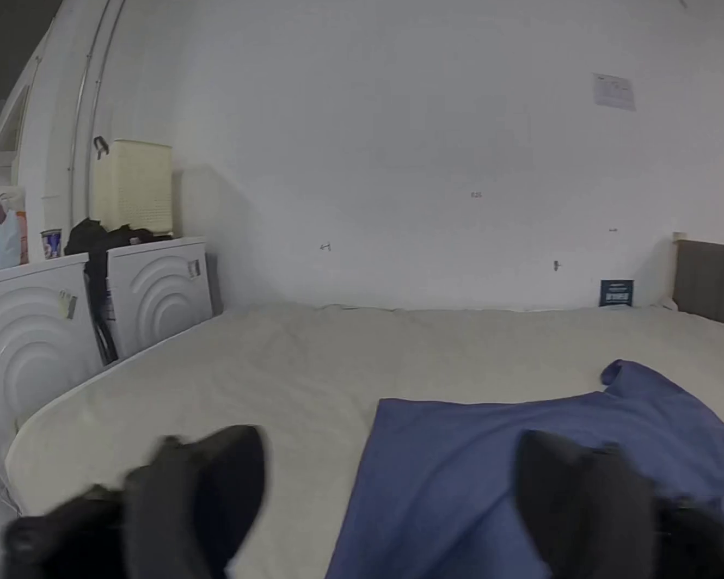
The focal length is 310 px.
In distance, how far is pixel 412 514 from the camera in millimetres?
305

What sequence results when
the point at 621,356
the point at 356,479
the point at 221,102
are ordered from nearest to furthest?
the point at 356,479, the point at 621,356, the point at 221,102

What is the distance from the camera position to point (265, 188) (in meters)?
1.384

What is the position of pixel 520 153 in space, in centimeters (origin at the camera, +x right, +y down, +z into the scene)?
(62.8, -55.2, 105.9)

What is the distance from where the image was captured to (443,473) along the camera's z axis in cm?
36.6

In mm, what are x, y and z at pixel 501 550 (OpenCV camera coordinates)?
(141, 283, 231)

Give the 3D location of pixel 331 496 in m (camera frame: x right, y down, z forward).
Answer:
(-0.045, 0.270, 0.347)

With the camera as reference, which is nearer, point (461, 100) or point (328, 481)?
point (328, 481)

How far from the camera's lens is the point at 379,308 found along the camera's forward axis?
1241 millimetres

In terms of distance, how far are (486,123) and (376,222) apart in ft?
2.036

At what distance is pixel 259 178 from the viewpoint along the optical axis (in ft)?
4.543

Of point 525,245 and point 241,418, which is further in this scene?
point 525,245

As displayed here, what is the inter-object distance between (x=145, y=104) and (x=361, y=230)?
1.757 meters

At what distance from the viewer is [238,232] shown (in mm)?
1470

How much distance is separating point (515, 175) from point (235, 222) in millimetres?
1310

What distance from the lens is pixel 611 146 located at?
0.931m

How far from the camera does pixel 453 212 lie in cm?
118.2

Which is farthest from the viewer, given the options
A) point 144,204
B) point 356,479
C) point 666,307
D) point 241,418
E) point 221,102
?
point 221,102

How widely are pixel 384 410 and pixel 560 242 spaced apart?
103.5cm

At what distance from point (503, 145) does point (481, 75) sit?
0.325m

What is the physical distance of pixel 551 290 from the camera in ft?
3.706

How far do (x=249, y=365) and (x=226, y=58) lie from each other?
1634 millimetres
